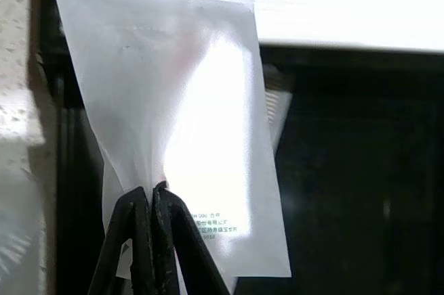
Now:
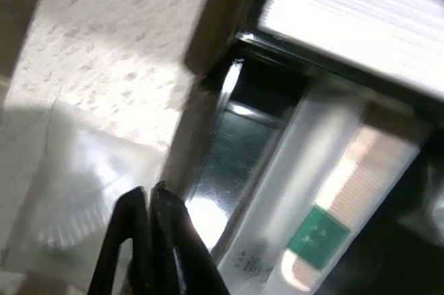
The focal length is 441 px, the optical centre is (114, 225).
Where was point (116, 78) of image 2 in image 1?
out of view
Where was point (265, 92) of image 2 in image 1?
hidden
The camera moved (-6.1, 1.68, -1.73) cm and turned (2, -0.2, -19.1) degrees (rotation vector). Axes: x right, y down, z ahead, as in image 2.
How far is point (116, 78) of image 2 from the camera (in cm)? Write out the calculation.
In image 1: out of view, so can't triangulate
Estimated depth ≈ 26.5 cm
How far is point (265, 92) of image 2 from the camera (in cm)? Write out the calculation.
In image 1: hidden, so can't triangulate
Estimated depth ≈ 23.6 cm
